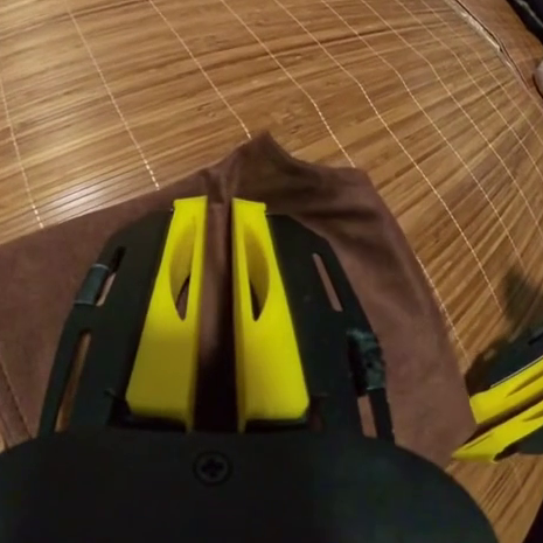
Estimate how far from the lens the surface at (353, 492) is. Answer: 5 cm
More than 70 cm between the camera and the surface at (404, 19)? True or false? Answer: false
Depth estimate for the surface at (404, 189), please. Answer: 25 cm
